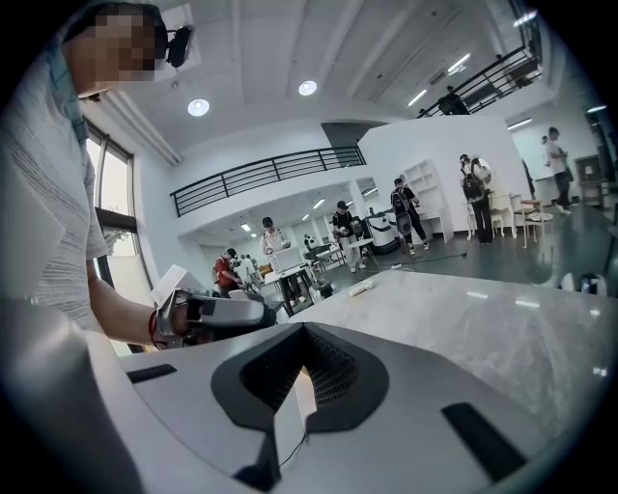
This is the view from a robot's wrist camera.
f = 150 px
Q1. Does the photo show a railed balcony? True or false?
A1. True.

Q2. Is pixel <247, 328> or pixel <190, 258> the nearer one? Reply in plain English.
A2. Of pixel <247, 328> and pixel <190, 258>, the lower depth value goes to pixel <247, 328>.

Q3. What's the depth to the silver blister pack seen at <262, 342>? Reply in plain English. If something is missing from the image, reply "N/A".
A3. N/A

